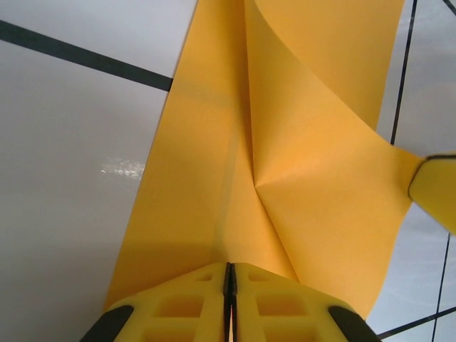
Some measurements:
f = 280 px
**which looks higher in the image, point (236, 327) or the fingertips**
the fingertips

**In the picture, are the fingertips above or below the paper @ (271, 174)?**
below

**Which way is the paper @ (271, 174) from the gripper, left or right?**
right

